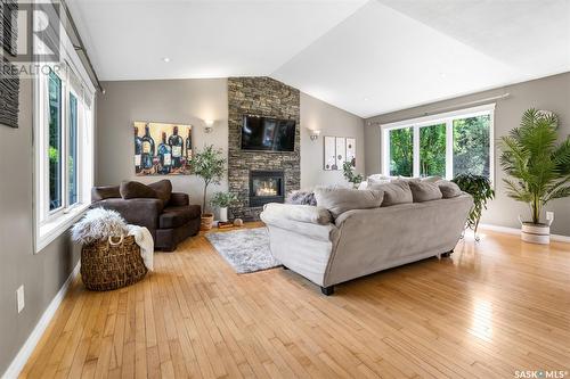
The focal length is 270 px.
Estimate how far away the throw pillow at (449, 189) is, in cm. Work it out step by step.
Edges: (436, 182), (463, 193)
True span ≈ 34.3 cm
Span in the image = sqrt((463 - 436)^2 + (193 - 182)^2) = 29 px
Distance from the camera = focal length * true span / span in the image = 270 * 34.3 / 29 = 319.3 cm
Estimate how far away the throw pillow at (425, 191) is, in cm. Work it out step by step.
Edges: (411, 191), (441, 191)
True span ≈ 31.9 cm
Span in the image = 441 - 411 = 30 px
Distance from the camera = focal length * true span / span in the image = 270 * 31.9 / 30 = 287.1 cm
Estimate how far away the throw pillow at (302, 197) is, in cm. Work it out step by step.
Edges: (285, 198), (316, 200)
True span ≈ 29.9 cm
Span in the image = sqrt((316 - 285)^2 + (200 - 198)^2) = 31 px
Distance from the camera = focal length * true span / span in the image = 270 * 29.9 / 31 = 260.4 cm
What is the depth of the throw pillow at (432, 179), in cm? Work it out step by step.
Edges: (421, 178), (442, 178)
True span ≈ 28.5 cm
Span in the image = 442 - 421 = 21 px
Distance from the camera = focal length * true span / span in the image = 270 * 28.5 / 21 = 366.4 cm
